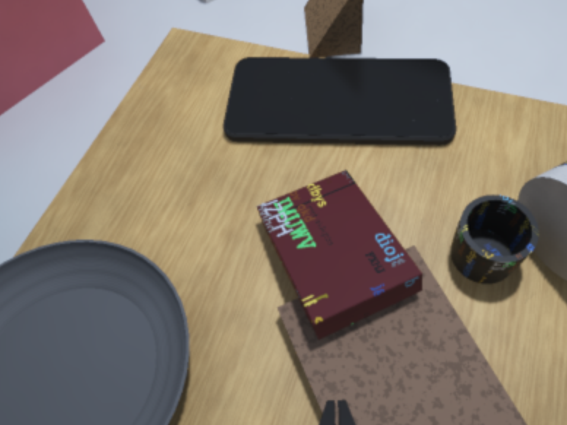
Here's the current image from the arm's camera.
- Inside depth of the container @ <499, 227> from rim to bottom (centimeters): 3.1
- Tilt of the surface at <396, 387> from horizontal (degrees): 0
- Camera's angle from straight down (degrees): 31
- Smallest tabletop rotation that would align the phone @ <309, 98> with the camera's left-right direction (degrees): 6
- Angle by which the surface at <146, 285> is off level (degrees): 34
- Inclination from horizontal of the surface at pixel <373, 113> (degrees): 0
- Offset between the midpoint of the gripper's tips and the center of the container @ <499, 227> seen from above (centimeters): 12.7
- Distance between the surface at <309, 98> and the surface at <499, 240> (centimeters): 15.6
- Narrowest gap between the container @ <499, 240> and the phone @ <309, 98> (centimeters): 6.0
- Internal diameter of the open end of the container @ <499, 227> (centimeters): 3.3
